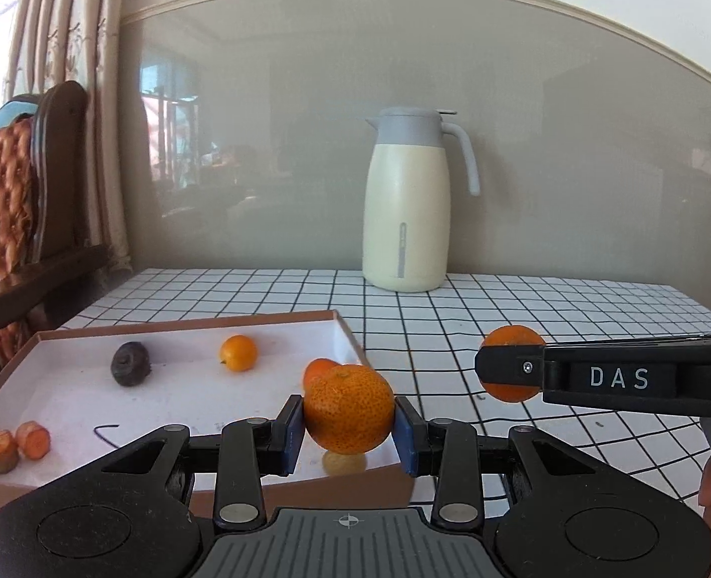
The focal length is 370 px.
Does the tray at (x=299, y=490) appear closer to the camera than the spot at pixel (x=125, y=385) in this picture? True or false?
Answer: True
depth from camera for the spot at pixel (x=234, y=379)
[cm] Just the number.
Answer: 32.1
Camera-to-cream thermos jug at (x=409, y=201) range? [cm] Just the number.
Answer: 50.9
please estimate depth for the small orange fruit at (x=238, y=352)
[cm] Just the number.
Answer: 32.4
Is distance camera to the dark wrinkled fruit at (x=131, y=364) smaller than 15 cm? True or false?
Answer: False
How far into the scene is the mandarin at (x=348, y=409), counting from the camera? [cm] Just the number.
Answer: 12.8
